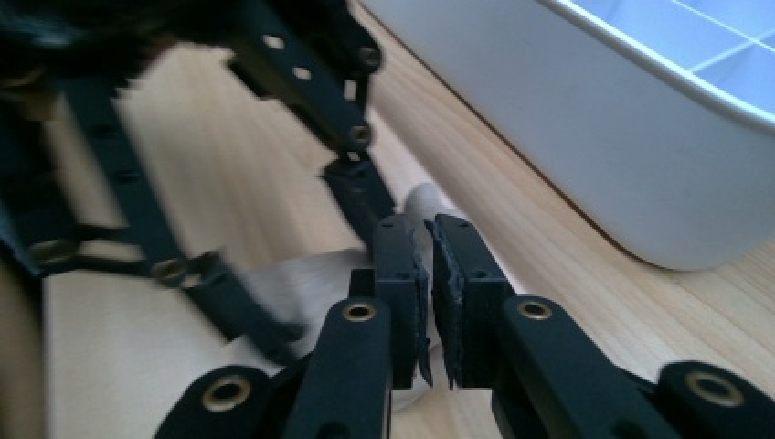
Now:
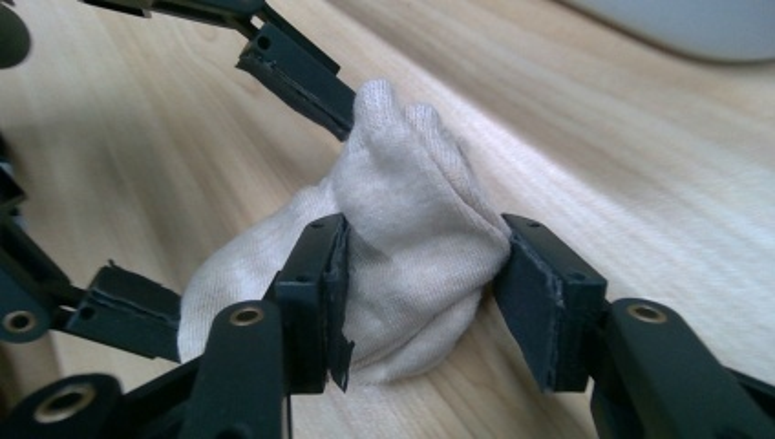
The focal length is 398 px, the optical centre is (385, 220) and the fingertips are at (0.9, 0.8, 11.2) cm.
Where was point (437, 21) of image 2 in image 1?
[463, 165]
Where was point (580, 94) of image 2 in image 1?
[553, 251]
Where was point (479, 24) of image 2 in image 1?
[493, 178]
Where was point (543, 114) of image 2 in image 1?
[527, 257]
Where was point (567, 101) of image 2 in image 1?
[544, 253]
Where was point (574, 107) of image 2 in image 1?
[548, 259]
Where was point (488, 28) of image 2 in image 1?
[499, 183]
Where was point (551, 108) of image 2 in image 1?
[532, 255]
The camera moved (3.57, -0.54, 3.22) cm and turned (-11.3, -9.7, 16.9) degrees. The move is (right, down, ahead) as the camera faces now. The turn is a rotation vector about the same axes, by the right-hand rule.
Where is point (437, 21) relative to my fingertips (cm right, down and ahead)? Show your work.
In image 1: (463, 165)
Lens distortion: small
With the camera's turn undone = (463, 165) rotated by (11.3, 9.7, -16.9) degrees = (508, 44)
Disparity in x = 508 - 437 = 71 px
Pixels from centre = 508 - 385 = 123 px
Depth = (focal length * move right - pixels from centre * move ahead) / disparity = (398 * 3.57 - 123 * 3.22) / 71 = (1420.86 - 396.06) / 71 = 1024.8 / 71 = 14.4 cm
Right of the camera = (x - centre x) * depth / focal length = (437 - 385) * 14.4 / 398 = 1.9 cm
Down from the camera = (y - centre y) * depth / focal length = (21 - 220) * 14.4 / 398 = -7.2 cm
From the fingertips = (right, down, depth) - fingertips = (1.9, -7.2, 14.4) - (0.9, 0.8, 11.2) = (1.0, -8.0, 3.2) cm
Between the fingers? no
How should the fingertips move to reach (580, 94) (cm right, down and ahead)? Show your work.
In image 1: (553, 251)
Lens distortion: small
With the camera's turn undone = (553, 251) rotated by (11.3, 9.7, -16.9) degrees = (632, 106)
Disparity in x = 632 - 580 = 52 px
Pixels from centre = 632 - 385 = 247 px
Depth = (focal length * move right - pixels from centre * move ahead) / disparity = (398 * 3.57 - 247 * 3.22) / 52 = (1420.86 - 795.34) / 52 = 625.52 / 52 = 12.0 cm
Right of the camera = (x - centre x) * depth / focal length = (580 - 385) * 12.0 / 398 = 5.9 cm
Down from the camera = (y - centre y) * depth / focal length = (94 - 220) * 12.0 / 398 = -3.8 cm
From the fingertips = (right, down, depth) - fingertips = (5.9, -3.8, 12.0) - (0.9, 0.8, 11.2) = (5.0, -4.6, 0.8) cm
Between the fingers? no
